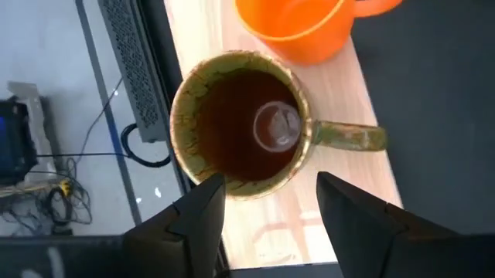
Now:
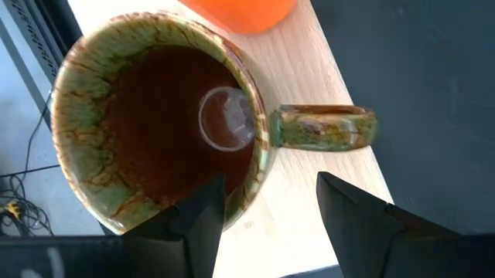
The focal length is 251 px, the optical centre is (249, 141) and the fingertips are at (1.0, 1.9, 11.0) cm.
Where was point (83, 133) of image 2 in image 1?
[186, 119]
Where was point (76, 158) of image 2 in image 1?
[180, 134]
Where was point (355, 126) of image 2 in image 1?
[369, 135]
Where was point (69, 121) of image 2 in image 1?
[181, 109]
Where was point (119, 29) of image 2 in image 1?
[226, 57]
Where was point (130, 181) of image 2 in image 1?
[207, 157]
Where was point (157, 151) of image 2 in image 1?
[224, 142]
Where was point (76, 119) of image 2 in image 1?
[185, 108]
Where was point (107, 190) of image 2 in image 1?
[194, 158]
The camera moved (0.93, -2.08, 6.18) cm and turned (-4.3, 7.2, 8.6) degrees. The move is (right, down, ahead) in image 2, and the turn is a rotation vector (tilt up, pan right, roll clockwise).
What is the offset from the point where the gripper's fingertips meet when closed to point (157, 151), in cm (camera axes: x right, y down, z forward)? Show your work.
Match in image 1: (224, 142)
Lens distortion: small
Without the rotation = (224, 142) rotated by (4.3, -7.2, -8.6) degrees = (191, 129)
Shift in x = 191 - 157 = 34 px
Pixels from centre = 191 - 249 = -58 px
Depth = (focal length · move right - pixels from centre · move ahead) / shift = (251 · 0.93 - (-58) · 6.18) / 34 = (233.43 - (-358.44)) / 34 = 591.87 / 34 = 17.4 cm
Right of the camera = (x - centre x) · depth / focal length = (157 - 249) · 17.4 / 251 = -6.4 cm
Down from the camera = (y - centre y) · depth / focal length = (151 - 141) · 17.4 / 251 = 0.7 cm
Offset = (right, down, depth) - fingertips = (-6.4, 0.7, 17.4) - (1.0, 1.9, 11.0) = (-7.4, -1.2, 6.4) cm
If I closed now, would that point be between the fingertips? no
